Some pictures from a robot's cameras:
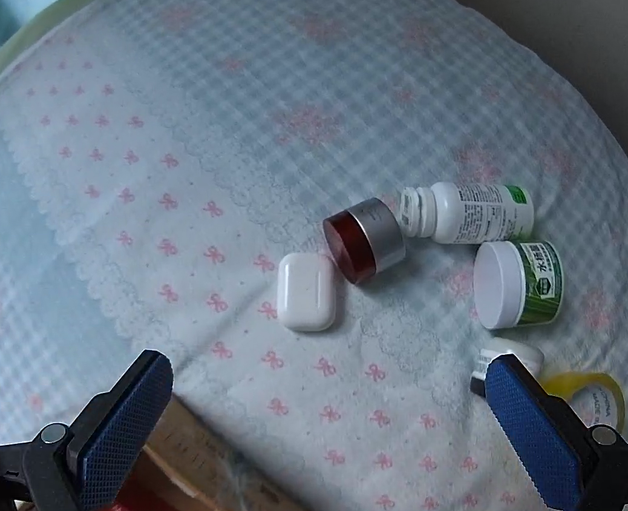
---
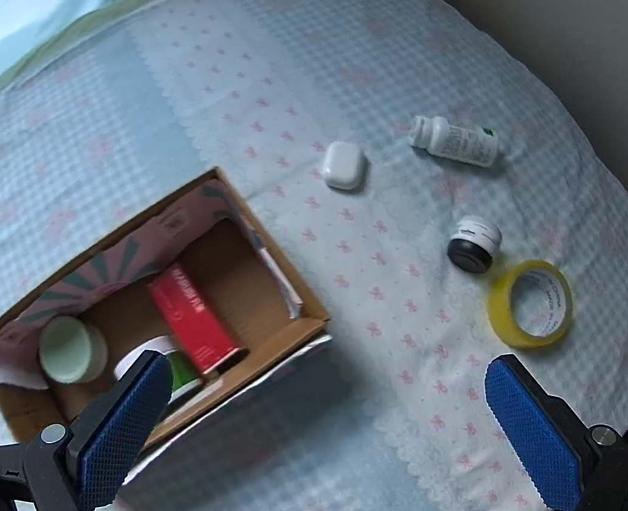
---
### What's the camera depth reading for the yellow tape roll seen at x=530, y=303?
The camera is 386 mm from the yellow tape roll seen at x=530, y=303.

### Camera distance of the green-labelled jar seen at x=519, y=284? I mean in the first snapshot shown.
Close to 236 mm.

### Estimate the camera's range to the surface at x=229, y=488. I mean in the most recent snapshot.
It's 321 mm away.

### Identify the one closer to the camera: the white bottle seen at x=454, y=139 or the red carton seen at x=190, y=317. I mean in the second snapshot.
The red carton, by the look of it.

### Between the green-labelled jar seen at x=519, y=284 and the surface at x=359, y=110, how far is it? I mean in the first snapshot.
About 201 mm.

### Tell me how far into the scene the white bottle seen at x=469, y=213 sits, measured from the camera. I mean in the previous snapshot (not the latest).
I'd say 259 mm.

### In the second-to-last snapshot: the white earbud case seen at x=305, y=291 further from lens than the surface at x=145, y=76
no

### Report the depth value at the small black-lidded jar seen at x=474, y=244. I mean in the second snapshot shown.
It's about 364 mm away.

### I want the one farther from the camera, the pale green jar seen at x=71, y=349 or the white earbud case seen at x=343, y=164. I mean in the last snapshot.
The white earbud case is more distant.

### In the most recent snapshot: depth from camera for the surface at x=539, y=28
About 539 mm.

